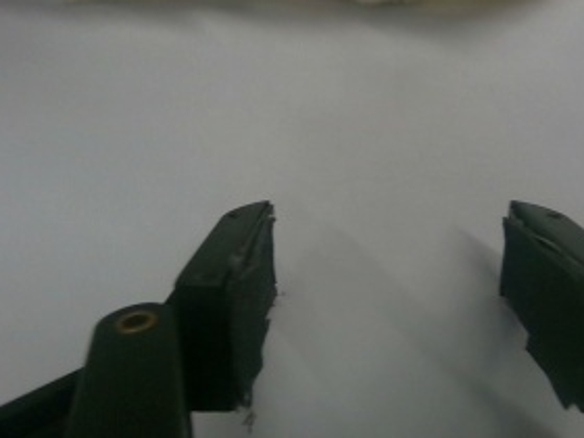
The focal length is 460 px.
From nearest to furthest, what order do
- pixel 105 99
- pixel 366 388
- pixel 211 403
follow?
pixel 211 403 → pixel 366 388 → pixel 105 99

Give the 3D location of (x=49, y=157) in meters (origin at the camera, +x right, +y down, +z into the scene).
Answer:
(-0.074, -0.019, 0.150)

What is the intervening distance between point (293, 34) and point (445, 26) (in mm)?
53

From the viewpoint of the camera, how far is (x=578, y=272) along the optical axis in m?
0.065

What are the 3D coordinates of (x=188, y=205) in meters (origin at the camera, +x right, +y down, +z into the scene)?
(-0.029, -0.004, 0.136)

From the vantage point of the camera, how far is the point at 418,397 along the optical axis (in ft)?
0.345

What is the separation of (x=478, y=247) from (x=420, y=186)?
0.024 meters

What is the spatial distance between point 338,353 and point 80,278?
0.072 m

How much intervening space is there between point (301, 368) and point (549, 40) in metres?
0.133

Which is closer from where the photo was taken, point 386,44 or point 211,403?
point 211,403

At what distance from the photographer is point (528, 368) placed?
0.104m

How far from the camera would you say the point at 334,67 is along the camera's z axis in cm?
15.0

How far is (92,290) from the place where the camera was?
0.421 feet

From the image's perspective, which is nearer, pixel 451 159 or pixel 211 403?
pixel 211 403

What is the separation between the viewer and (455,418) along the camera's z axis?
0.101 meters

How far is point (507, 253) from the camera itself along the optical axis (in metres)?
0.090

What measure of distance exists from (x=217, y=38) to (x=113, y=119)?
0.045 metres

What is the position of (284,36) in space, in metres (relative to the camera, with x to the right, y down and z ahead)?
(-0.002, -0.064, 0.159)

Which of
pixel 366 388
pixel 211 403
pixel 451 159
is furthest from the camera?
pixel 451 159

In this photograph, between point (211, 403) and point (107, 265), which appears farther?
point (107, 265)

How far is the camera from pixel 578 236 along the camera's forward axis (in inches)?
2.93

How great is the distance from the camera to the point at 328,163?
136 mm

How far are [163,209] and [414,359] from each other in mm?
81
